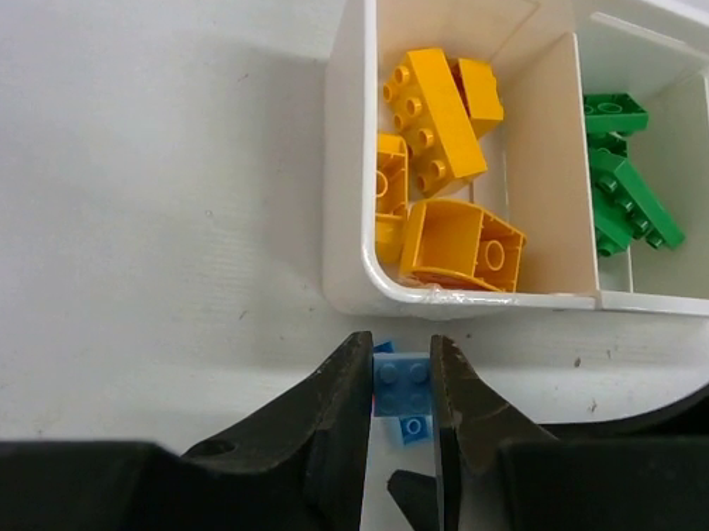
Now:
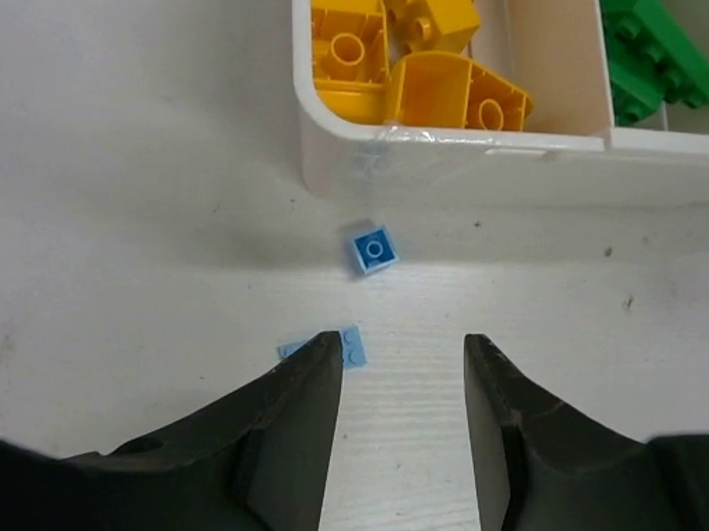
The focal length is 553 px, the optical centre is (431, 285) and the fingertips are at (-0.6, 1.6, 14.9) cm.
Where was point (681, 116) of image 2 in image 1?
[644, 254]
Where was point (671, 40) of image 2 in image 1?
[640, 196]
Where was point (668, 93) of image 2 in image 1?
[635, 235]
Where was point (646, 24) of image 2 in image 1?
[622, 183]
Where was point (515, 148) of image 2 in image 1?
[527, 306]
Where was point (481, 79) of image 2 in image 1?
[489, 224]
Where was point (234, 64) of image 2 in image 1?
[269, 183]
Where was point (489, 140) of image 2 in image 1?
[508, 300]
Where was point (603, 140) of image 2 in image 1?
[595, 300]
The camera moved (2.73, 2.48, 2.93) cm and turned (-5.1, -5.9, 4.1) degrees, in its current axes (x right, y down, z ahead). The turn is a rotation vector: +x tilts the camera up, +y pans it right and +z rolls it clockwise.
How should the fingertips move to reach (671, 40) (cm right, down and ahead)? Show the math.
Same point in image 1: (640, 196)
Lens distortion: small
Without the rotation = (640, 196) rotated by (5.1, 5.9, -4.1) degrees = (704, 121)
Disparity in y = 121 − 40 = 81 px
Pixels from centre = 121 − 285 = -164 px
Depth = (focal length × move down − pixels from centre × move ahead) / disparity = (553 × 2.48 − (-164) × 2.93) / 81 = (1371.44 − (-480.52)) / 81 = 1851.96 / 81 = 22.9 cm
Right of the camera ≈ 10.0 cm
Down from the camera ≈ -10.3 cm
Offset = (right, down, depth) − fingertips = (10.0, -10.3, 22.9) − (-0.6, 1.6, 14.9) = (10.6, -11.9, 8.0) cm
If I closed now, would that point be between the fingertips? no
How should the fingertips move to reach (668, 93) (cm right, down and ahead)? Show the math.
Same point in image 1: (635, 235)
Lens distortion: small
Without the rotation = (635, 235) rotated by (5.1, 5.9, -4.1) degrees = (700, 164)
Disparity in y = 164 − 93 = 71 px
Pixels from centre = 164 − 285 = -121 px
Depth = (focal length × move down − pixels from centre × move ahead) / disparity = (553 × 2.48 − (-121) × 2.93) / 71 = (1371.44 − (-354.53)) / 71 = 1725.97 / 71 = 24.3 cm
Right of the camera ≈ 10.5 cm
Down from the camera ≈ -8.5 cm
Offset = (right, down, depth) − fingertips = (10.5, -8.5, 24.3) − (-0.6, 1.6, 14.9) = (11.1, -10.1, 9.4) cm
If I closed now, would that point be between the fingertips? no
